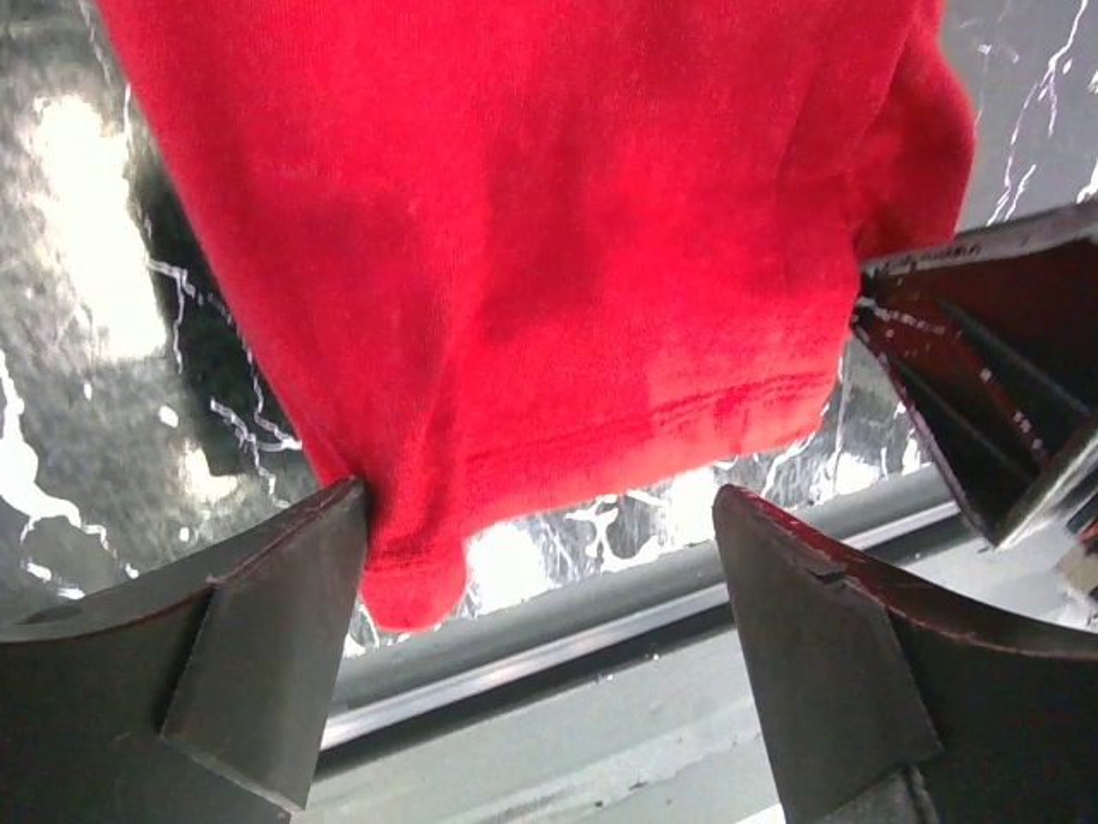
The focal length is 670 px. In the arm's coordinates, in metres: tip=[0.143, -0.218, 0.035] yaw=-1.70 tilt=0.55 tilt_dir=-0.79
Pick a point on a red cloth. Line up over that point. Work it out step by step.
Red cloth: pixel (532, 248)
Where the gripper would land: (521, 472)
Gap right in the picture ≈ 0.003 m
Gap up in the picture ≈ 0.053 m
Picture right, in the arm's axes = (cos(yaw), sin(yaw)) = (cos(-1.70), sin(-1.70)) = (-0.129, -0.992)
Picture up, in the arm's axes = (-sin(yaw), cos(yaw)) = (0.992, -0.129)
Move = gap right × picture right + gap up × picture up = 0.003 × (-0.129, -0.992) + 0.053 × (0.992, -0.129) = (0.052, -0.010) m
New position = tip + move = (0.143, -0.218) + (0.052, -0.010) = (0.195, -0.228) m
Length of the move = √(0.052² + (-0.010)²) = 0.053 m
Lined up to begin with (within 0.02 m)? 0.053 ≥ 0.02, so no
